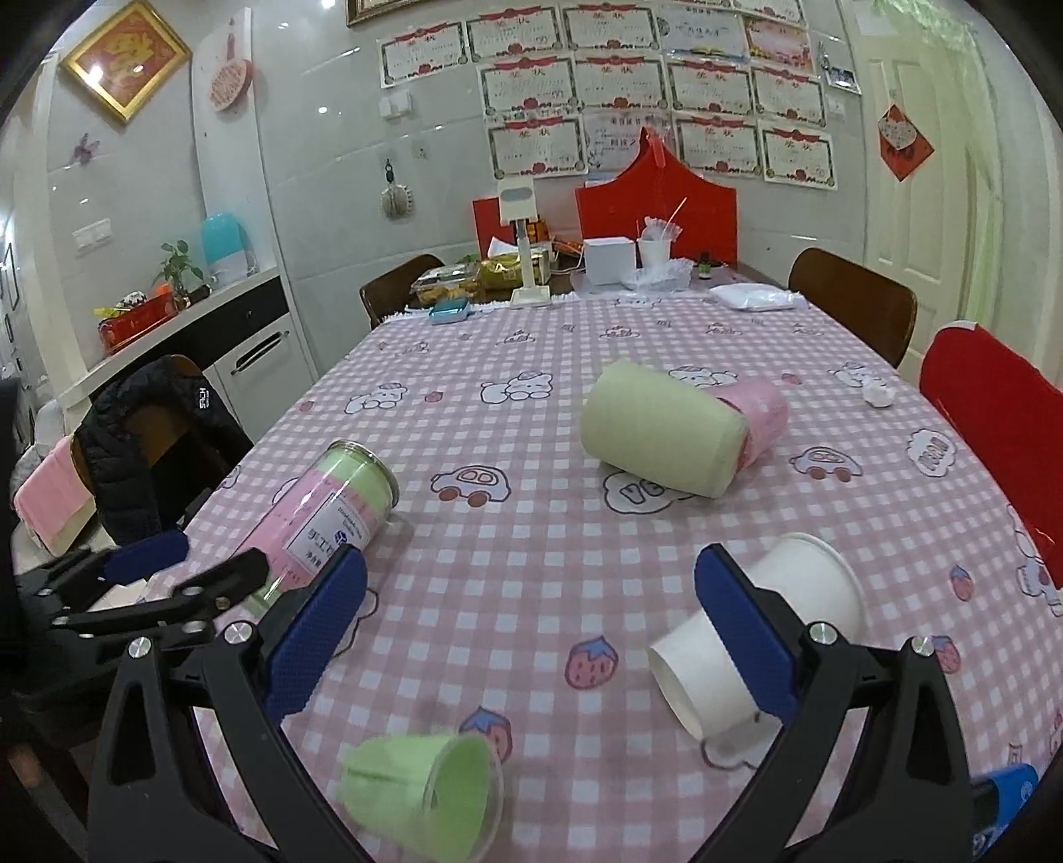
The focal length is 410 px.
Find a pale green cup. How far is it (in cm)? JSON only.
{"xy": [657, 432], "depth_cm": 25.9}
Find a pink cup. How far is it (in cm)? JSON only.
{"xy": [763, 415], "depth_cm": 26.8}
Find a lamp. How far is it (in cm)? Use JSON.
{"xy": [525, 266], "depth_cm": 71.5}
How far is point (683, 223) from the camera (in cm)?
86.3
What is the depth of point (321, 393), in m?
0.515
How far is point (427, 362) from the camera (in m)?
0.553
